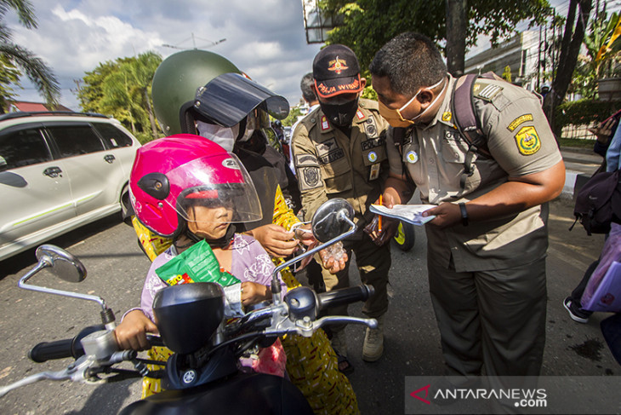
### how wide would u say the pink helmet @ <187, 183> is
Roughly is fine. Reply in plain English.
The breadth of the pink helmet @ <187, 183> is about 10 inches.

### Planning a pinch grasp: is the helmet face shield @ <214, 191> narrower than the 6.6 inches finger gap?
No

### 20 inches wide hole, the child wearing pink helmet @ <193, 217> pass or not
Yes

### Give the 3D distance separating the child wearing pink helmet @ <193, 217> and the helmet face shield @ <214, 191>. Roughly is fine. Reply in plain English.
The estimated distance from the helmet face shield @ <214, 191> to the child wearing pink helmet @ <193, 217> is 3 inches.

